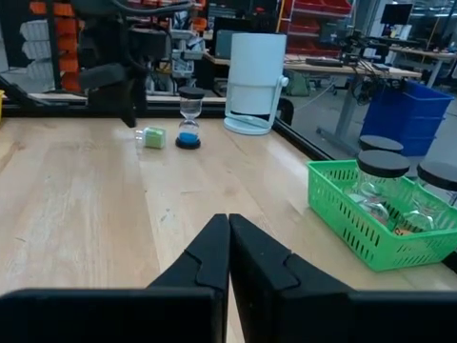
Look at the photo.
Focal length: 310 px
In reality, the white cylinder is 9.7 cm wide.
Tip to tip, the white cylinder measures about 14.6 cm.
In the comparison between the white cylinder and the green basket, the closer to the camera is the green basket.
